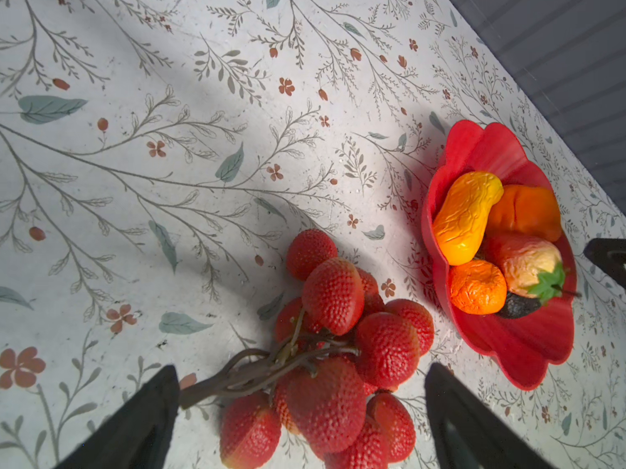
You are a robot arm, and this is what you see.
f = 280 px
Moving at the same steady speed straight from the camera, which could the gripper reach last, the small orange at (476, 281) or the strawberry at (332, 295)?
the small orange
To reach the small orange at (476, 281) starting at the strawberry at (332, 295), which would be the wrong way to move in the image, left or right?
left
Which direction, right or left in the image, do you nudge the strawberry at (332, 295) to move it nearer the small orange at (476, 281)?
right
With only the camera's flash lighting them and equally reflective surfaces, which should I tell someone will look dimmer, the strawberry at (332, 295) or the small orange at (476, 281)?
the small orange
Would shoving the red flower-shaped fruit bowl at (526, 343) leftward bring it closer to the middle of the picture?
yes
